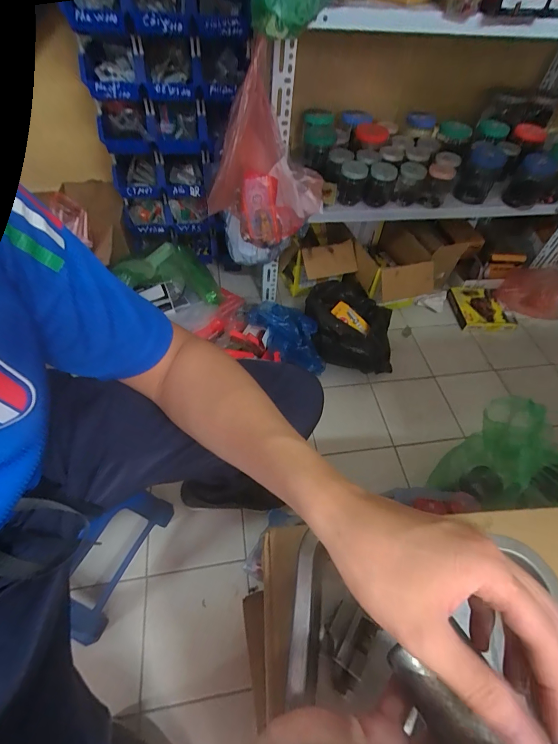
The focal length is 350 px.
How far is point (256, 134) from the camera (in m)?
0.733
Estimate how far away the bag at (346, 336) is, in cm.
105.8
